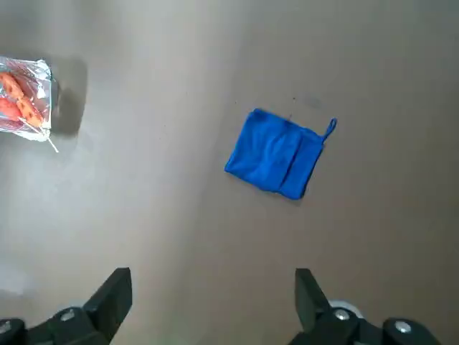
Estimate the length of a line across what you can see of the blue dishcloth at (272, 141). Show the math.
Actual size ~ 16.9 cm
Edge pixels: (243, 128), (316, 162)
Apparent size = sqrt((316 - 243)**2 + (162 - 128)**2) = 81 px
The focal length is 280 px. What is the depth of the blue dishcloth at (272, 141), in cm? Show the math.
Distance from the camera = focal length * actual size / apparent size = 280 * 16.9 / 81 = 58.4 cm
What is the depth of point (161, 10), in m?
0.56
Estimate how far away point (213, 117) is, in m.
0.58
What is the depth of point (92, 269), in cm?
63.1
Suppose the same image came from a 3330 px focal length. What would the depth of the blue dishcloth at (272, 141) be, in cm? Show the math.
Distance from the camera = focal length * actual size / apparent size = 3330 * 16.9 / 81 = 694.8 cm
